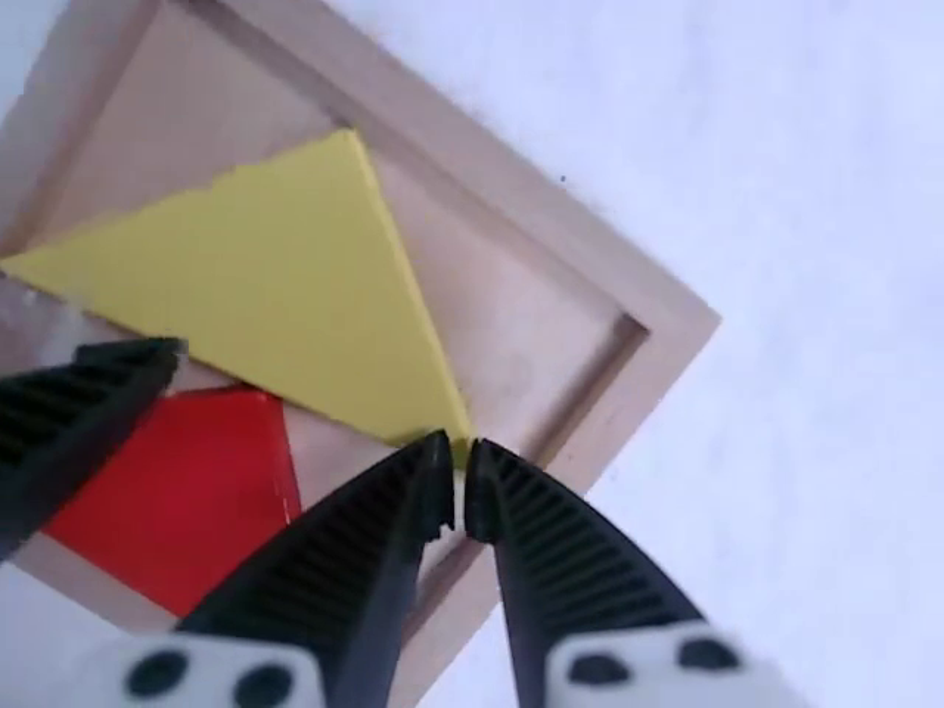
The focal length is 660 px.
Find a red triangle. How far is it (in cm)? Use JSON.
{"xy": [198, 487], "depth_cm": 13.6}
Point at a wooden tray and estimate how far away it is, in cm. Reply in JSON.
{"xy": [568, 332], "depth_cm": 13.4}
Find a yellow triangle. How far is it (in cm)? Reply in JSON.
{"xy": [276, 266], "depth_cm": 12.4}
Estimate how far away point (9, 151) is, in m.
0.120
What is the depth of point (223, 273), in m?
0.123
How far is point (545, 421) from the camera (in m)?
0.139
